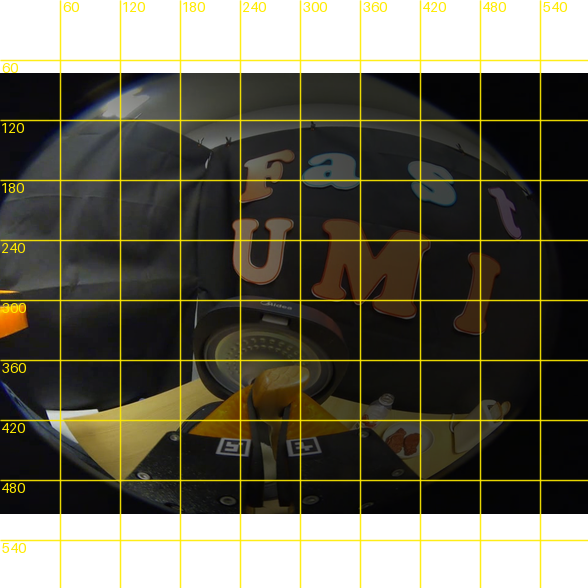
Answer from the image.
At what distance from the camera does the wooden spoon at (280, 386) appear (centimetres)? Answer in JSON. {"answer_cm": 10}
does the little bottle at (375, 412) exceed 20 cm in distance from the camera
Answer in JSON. {"answer": true}
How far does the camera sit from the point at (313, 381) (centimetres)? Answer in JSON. {"answer_cm": 29}
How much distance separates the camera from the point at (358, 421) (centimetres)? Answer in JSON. {"answer_cm": 39}
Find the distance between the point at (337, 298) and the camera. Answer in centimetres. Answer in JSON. {"answer_cm": 66}
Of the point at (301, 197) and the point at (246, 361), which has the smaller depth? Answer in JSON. {"answer": "point at (246, 361)"}
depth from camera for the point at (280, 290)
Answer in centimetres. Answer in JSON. {"answer_cm": 76}
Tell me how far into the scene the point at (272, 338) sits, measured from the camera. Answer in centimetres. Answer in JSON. {"answer_cm": 25}
